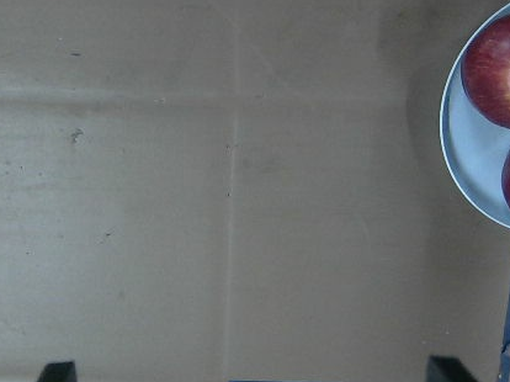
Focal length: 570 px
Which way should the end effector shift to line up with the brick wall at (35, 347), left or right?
no brick wall in this image
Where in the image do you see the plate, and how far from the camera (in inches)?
(461, 136), 16.8 inches
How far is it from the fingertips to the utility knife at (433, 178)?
not visible
